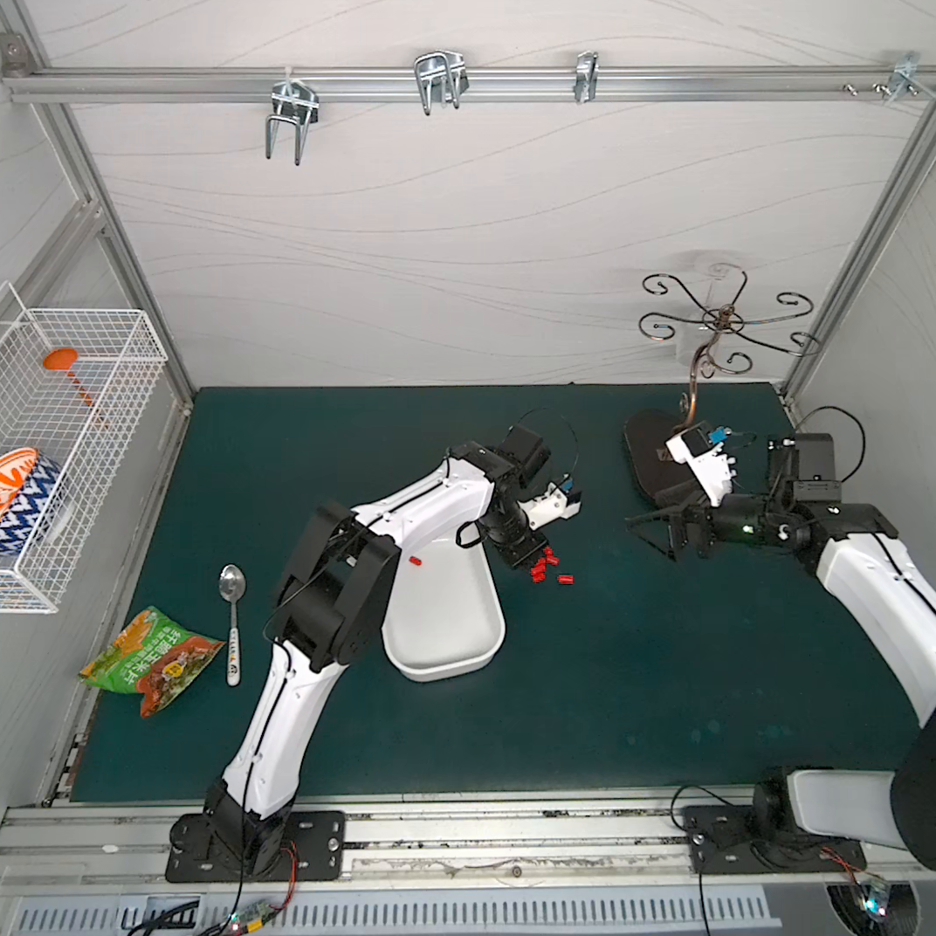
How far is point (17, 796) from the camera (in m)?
0.794
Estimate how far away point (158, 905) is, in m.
0.737
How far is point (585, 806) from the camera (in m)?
0.785
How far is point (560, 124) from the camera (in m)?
0.883
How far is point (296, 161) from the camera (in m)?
0.756
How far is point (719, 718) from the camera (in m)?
0.847
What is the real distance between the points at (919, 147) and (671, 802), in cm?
93.7
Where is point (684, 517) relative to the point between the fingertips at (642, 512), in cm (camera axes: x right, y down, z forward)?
2.0, -0.4, -9.8
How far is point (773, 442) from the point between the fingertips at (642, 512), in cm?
18.7
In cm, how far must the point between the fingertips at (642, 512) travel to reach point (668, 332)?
24.1
